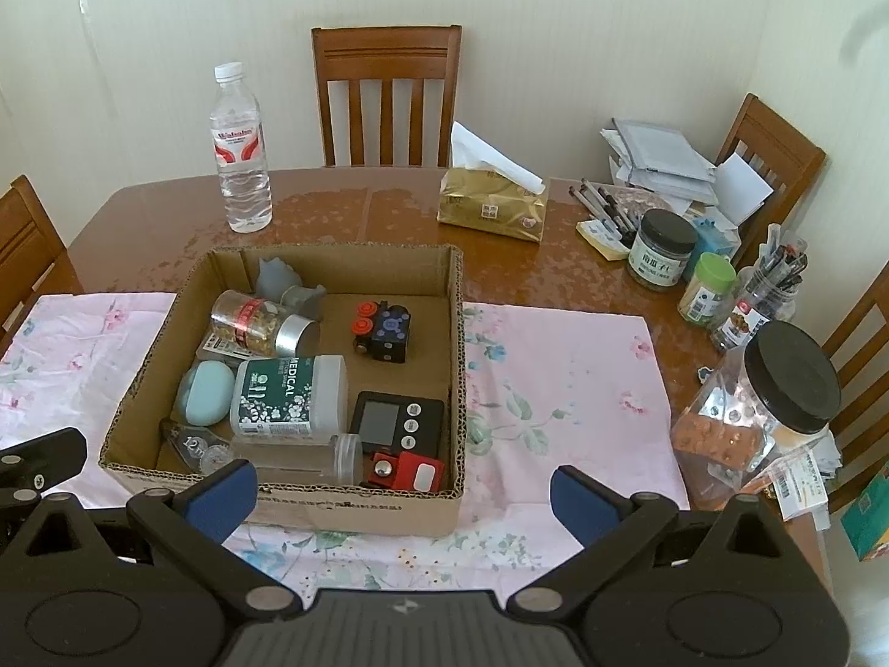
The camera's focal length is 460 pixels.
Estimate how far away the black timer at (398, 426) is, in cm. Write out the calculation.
True size: about 6.9 cm
Opposite edges: (352, 420), (440, 432)
Apparent size = sqrt((440 - 352)^2 + (432 - 420)^2) = 89 px
Distance from the camera = focal length * true size / apparent size = 460 * 6.9 / 89 = 35.7 cm
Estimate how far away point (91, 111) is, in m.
1.085
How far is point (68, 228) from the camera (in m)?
1.457
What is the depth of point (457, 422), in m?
0.297
